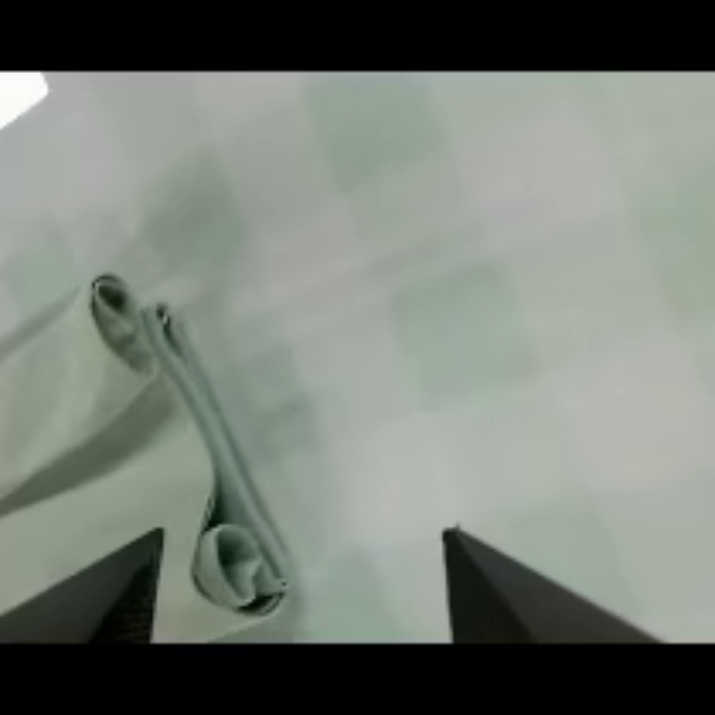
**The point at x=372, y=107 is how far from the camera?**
26.1 cm

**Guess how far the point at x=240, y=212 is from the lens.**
27.9 cm

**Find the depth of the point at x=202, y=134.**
28.4 cm

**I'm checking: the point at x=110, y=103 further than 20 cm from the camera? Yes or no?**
Yes

